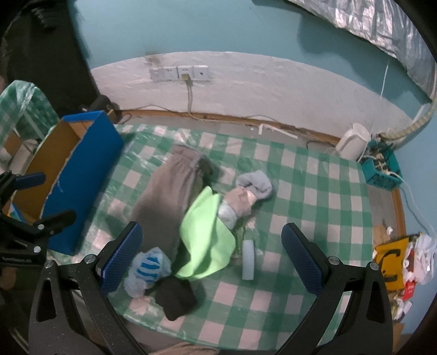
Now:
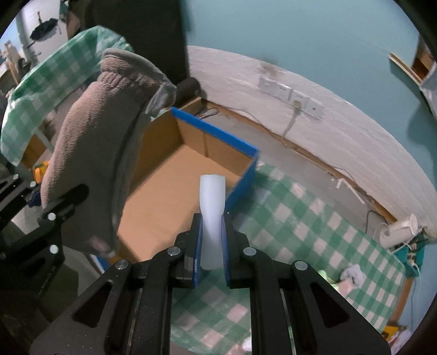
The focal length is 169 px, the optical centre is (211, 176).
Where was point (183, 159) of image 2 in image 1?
hidden
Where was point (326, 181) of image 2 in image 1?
[246, 132]
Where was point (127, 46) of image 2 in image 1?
[36, 87]
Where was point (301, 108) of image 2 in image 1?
[190, 78]
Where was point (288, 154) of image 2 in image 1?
[199, 125]
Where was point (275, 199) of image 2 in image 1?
[138, 145]
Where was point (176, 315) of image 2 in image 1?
hidden
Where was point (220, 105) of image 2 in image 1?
[131, 110]
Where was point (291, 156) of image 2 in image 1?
[203, 125]
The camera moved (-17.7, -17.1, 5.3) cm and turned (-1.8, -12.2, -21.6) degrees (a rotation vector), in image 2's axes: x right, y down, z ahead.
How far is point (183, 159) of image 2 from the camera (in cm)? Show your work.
In image 1: hidden, so can't triangulate
Estimated depth ≈ 40.4 cm
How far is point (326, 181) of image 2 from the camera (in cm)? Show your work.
In image 1: (246, 132)
Lens distortion: too large to triangulate
Estimated depth ≈ 75.6 cm
